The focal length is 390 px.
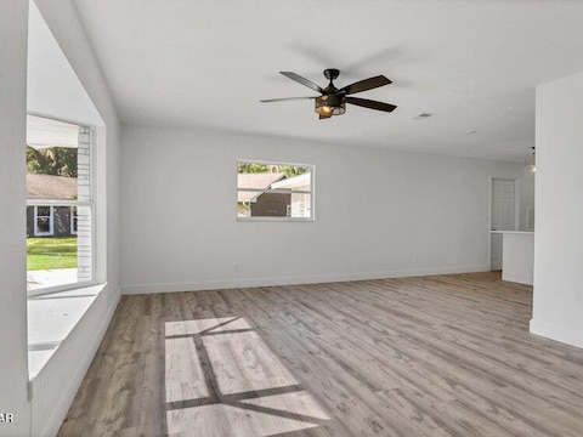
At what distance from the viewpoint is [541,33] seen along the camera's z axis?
2.55 m

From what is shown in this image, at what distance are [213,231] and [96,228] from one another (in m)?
2.26

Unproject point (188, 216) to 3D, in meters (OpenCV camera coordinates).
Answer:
(-1.52, -0.03, 5.92)

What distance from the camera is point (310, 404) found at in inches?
90.6

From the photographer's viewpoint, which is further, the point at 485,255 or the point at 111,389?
the point at 485,255

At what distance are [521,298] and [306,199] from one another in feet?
11.9

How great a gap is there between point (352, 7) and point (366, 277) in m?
5.30

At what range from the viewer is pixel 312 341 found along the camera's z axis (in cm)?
347

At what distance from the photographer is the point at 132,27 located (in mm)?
2746

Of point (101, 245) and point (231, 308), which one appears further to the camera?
point (231, 308)

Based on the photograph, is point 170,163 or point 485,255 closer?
point 170,163

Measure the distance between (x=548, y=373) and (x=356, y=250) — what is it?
437 centimetres

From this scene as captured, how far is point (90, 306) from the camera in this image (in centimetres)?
297

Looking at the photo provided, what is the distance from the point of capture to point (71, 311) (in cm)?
278

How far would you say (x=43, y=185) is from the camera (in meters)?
3.26

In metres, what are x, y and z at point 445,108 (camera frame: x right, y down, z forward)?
(1.82, -1.30, 4.44)

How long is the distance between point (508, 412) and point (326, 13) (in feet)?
8.65

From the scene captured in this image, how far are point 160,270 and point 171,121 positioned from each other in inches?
83.4

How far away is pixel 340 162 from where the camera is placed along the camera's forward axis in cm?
684

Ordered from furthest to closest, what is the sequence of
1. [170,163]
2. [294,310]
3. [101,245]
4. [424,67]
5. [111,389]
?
1. [170,163]
2. [294,310]
3. [101,245]
4. [424,67]
5. [111,389]

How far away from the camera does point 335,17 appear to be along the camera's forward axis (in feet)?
8.14

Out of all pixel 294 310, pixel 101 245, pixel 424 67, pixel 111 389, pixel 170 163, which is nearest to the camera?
pixel 111 389

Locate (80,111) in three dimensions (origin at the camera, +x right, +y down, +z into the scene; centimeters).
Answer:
(-173, -89, 333)
